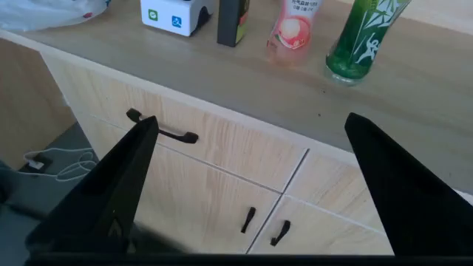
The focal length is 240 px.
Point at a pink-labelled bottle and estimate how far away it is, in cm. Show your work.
Location: (288, 44)
Edge pixels: (275, 25), (310, 34)
Apparent size = √((310 − 275)² + (34 − 25)²) = 36 px
Real size ≈ 5.4 cm
Depth = focal length × real size / apparent size = 240 × 5.4 / 36 = 36.0 cm
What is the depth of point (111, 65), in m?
0.360
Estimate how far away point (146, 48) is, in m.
0.388
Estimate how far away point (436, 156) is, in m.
0.328
